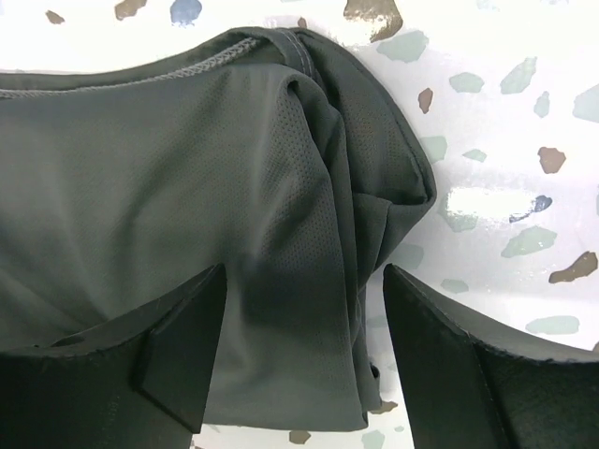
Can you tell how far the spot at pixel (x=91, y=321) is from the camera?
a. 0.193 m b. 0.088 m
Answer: a
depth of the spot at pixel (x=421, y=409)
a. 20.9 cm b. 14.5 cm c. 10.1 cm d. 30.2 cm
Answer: c
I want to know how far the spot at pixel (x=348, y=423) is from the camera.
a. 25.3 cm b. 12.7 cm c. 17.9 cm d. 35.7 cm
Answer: c
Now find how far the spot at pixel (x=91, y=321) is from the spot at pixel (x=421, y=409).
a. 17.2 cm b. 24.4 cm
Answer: a
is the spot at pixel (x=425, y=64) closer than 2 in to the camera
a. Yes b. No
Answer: b
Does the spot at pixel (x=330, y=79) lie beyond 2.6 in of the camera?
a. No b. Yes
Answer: b
